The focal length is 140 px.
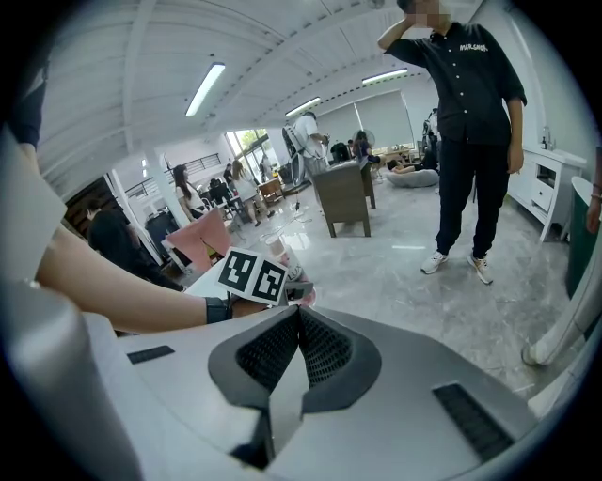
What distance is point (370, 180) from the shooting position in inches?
66.93

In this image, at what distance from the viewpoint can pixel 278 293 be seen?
21.5cm

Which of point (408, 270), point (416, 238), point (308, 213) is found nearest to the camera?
point (408, 270)

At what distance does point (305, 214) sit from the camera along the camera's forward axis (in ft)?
8.330

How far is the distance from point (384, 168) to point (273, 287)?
3.819 metres

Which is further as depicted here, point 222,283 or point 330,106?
point 330,106

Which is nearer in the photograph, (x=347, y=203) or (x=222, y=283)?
(x=222, y=283)

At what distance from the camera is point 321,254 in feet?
4.825

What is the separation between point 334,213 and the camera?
143.8cm

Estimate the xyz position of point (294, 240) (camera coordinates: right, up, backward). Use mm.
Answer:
(-87, -32, -1918)

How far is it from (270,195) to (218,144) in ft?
14.359

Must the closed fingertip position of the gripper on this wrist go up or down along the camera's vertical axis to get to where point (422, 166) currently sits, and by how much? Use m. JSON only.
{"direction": "up", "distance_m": 1.263}

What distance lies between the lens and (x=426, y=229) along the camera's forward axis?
1.156m

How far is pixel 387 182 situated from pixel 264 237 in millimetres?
2624

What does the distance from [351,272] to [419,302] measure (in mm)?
557

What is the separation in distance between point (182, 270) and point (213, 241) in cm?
158.3

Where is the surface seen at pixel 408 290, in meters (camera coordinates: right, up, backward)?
(0.729, -0.362, -0.797)

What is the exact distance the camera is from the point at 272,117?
3436 millimetres

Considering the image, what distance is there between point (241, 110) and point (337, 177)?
3278 mm

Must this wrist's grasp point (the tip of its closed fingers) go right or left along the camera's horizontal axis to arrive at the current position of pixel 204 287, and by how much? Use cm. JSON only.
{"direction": "left", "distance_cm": 50.0}

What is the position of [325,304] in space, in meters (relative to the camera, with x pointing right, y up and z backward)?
(0.179, -0.490, -0.967)

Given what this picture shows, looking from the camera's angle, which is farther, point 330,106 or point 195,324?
point 330,106

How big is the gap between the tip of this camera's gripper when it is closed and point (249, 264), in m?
0.105

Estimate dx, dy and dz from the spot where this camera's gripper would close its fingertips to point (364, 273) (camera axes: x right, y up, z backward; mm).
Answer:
(513, -238, -958)

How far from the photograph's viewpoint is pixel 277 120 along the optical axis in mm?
3778

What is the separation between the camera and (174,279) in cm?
217.4

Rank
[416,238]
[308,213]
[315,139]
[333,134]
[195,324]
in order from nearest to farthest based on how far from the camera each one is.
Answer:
[195,324] < [416,238] < [315,139] < [308,213] < [333,134]
